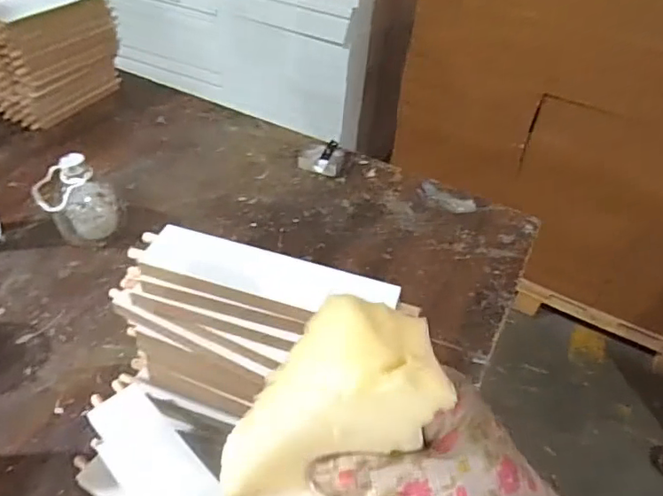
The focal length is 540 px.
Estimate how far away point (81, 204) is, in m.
0.695
